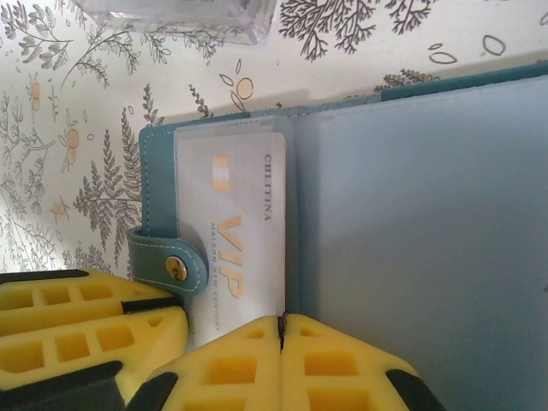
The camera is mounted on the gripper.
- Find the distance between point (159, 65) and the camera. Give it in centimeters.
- Roughly 14.0 cm.
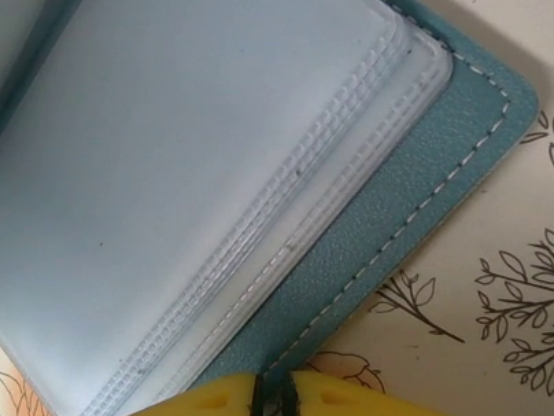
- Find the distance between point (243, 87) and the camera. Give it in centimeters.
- Roughly 8.5 cm.
